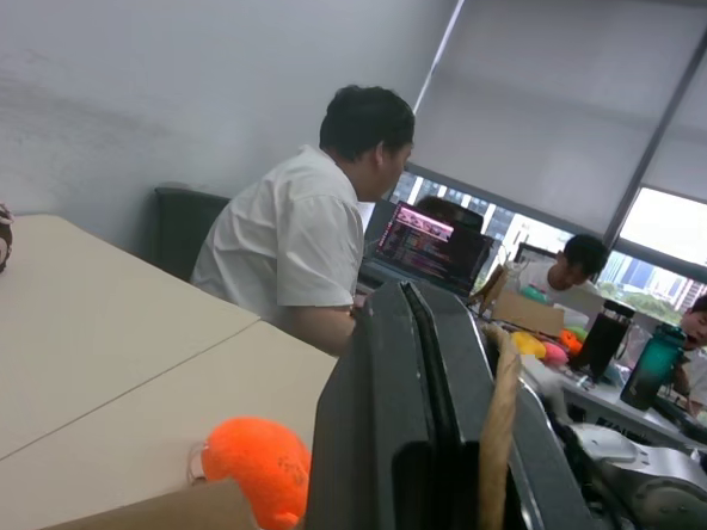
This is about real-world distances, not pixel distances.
range the point at [290, 171] to the point at [233, 445] - 661mm
nearer the camera, the point at [122, 420] or the point at [264, 245] - the point at [122, 420]
lens-to-point at [446, 389] distance - 63mm
more remote of the point at [290, 171] and the point at [59, 136] - the point at [290, 171]
which farther the point at [233, 445] or the point at [640, 377] - the point at [640, 377]
